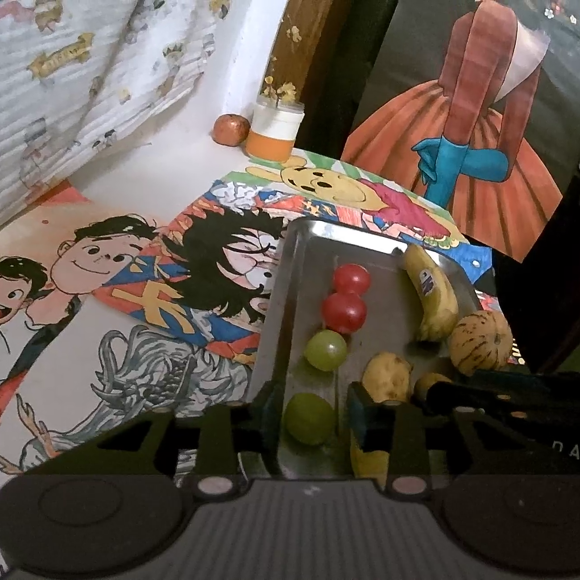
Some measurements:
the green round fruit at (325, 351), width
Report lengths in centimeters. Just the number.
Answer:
2.6
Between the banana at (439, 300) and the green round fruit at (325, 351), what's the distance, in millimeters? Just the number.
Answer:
120
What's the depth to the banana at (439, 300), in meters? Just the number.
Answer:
0.265
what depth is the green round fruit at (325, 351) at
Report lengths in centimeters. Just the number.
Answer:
20.5
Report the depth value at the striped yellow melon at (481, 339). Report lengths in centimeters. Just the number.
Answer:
21.6
